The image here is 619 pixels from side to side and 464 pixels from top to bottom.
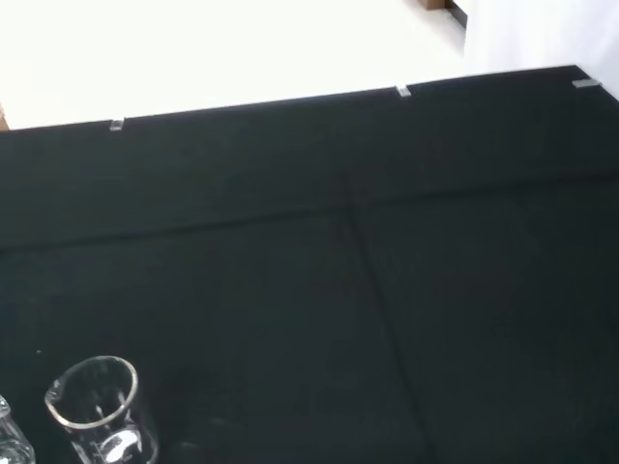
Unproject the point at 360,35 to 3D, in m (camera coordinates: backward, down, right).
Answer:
(-2.794, -0.936, 0.227)

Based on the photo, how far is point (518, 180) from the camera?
816 millimetres

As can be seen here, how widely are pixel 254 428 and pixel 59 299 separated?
297 mm

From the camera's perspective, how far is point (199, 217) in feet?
2.602

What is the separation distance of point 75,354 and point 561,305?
1.695 feet

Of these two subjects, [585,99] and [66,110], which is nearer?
[585,99]

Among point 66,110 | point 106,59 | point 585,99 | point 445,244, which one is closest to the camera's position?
point 445,244

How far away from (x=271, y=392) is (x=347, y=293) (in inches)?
5.98

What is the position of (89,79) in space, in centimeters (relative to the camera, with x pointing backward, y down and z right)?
(-240.9, -62.4, -89.9)

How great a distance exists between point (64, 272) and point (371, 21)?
251.9 centimetres

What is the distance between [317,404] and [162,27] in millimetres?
2594

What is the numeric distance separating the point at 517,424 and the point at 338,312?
0.209 m

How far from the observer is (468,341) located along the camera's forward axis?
1.995 ft

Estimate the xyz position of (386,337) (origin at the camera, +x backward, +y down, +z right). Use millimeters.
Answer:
(-617, 109, 78)

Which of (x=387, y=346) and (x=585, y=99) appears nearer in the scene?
(x=387, y=346)

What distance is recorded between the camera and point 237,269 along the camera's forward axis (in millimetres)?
709

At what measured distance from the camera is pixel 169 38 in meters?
2.708

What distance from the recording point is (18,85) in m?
2.372

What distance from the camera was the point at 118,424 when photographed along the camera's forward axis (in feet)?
1.524

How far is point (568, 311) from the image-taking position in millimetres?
631

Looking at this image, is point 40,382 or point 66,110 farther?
point 66,110

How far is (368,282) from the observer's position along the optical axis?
680 mm

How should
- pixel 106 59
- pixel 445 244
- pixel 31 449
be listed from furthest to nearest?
pixel 106 59 > pixel 445 244 > pixel 31 449
